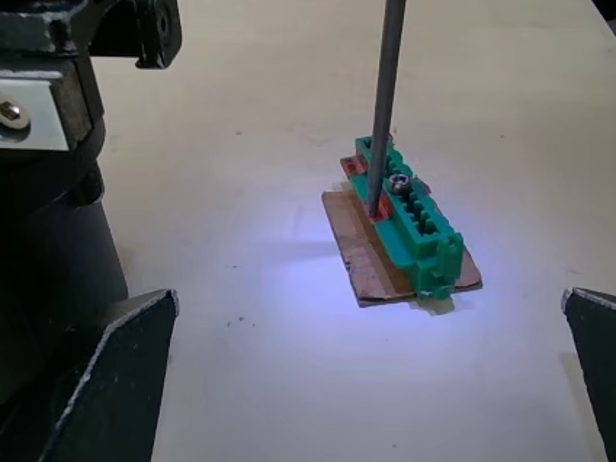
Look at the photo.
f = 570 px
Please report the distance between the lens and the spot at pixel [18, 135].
It's 0.071 meters away.
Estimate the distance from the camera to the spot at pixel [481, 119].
Somewhere near 0.185 meters.
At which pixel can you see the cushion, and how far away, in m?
I don't see any cushion in this image.
